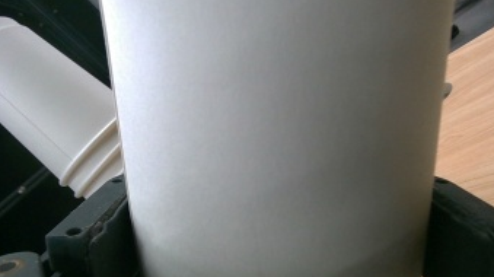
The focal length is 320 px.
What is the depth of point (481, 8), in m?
1.673
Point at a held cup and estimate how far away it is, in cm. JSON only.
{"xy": [281, 159], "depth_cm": 5.5}
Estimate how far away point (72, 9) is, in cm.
155.4
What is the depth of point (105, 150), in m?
0.230
